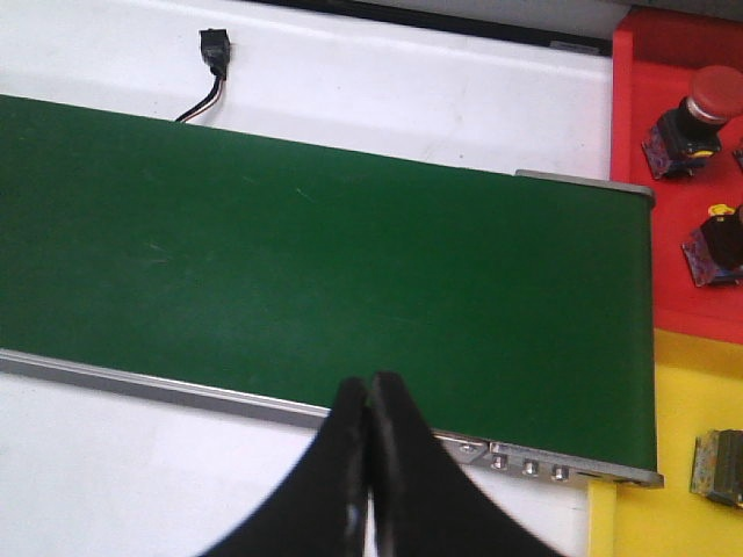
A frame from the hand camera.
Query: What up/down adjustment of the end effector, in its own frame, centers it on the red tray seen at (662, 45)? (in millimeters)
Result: The TCP, moving up or down in the gripper frame to center on the red tray seen at (662, 45), needs to go 74mm up.
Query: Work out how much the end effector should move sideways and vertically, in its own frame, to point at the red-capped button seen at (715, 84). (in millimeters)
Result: Aligning the claw with the red-capped button seen at (715, 84) in the gripper frame takes 201mm to the right and 52mm up.
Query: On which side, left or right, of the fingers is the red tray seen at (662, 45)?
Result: To reach the red tray seen at (662, 45), the hand has to go right.
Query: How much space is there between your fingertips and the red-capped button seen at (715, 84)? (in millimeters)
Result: Measured from the fingertips, the red-capped button seen at (715, 84) is 334mm away.
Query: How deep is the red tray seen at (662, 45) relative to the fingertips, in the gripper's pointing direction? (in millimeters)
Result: In the pointing direction, the distance still to close between the jaws and the red tray seen at (662, 45) is 367mm.
